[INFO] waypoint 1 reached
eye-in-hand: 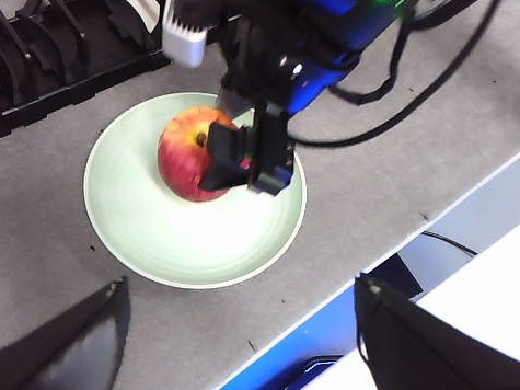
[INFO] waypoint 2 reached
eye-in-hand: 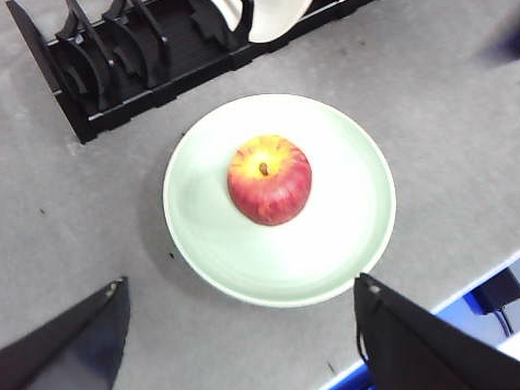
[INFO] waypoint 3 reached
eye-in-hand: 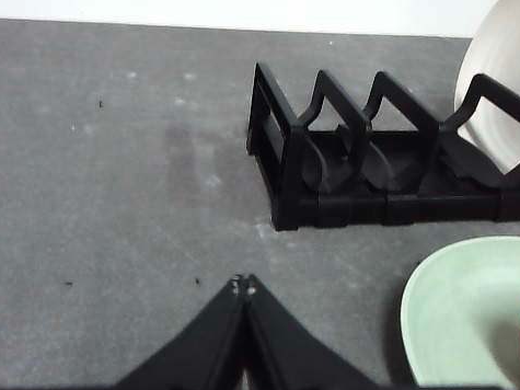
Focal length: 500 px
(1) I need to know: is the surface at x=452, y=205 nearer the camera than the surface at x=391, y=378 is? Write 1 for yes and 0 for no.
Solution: 0
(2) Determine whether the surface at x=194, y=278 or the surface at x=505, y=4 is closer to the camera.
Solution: the surface at x=194, y=278
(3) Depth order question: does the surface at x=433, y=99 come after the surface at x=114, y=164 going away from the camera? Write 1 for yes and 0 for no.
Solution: 1
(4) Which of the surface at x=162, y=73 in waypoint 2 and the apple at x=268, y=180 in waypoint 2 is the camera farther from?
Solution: the surface at x=162, y=73 in waypoint 2
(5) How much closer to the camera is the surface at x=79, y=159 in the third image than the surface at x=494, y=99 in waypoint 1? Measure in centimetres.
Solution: 20.4 cm
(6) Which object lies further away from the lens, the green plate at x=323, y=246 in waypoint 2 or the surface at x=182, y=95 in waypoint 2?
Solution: the surface at x=182, y=95 in waypoint 2
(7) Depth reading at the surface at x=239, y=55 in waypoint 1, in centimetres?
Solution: 32.3 cm
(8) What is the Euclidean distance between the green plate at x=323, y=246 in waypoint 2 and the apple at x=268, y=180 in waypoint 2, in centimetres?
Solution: 8.3 cm
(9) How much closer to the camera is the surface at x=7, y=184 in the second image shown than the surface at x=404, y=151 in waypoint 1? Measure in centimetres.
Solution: 8.7 cm
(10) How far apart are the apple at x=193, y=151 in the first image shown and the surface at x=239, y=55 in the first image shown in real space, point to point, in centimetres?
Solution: 10.7 cm
